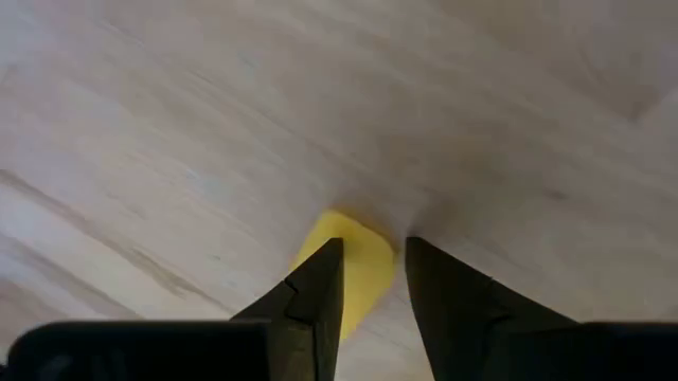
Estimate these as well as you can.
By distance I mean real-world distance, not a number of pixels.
the spot at pixel column 551, row 233 / the spot at pixel column 238, row 155 distance:
0.099 m.
depth to the spot at pixel column 238, row 155:
0.114 m.
the spot at pixel column 45, row 43 z distance from camera:
0.115 m.
the spot at pixel column 551, row 233 depth value:
0.097 m.
sensor-to-spot at pixel column 380, row 123 distance:
0.095 m.
depth to the spot at pixel column 139, row 31:
0.102 m.
Euclidean distance the spot at pixel column 380, row 123 to the spot at pixel column 139, row 31:
0.078 m.
